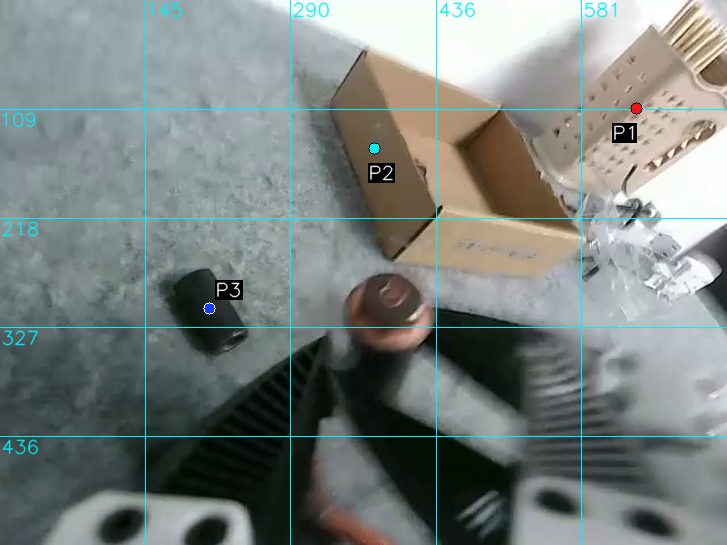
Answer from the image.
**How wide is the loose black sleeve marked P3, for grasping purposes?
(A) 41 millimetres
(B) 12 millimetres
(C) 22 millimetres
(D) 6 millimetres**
C

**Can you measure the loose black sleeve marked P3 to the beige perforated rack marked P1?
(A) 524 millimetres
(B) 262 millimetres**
A

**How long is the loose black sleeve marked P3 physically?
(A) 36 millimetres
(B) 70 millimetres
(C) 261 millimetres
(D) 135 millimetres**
A

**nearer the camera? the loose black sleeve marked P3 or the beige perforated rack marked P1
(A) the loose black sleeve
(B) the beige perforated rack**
A

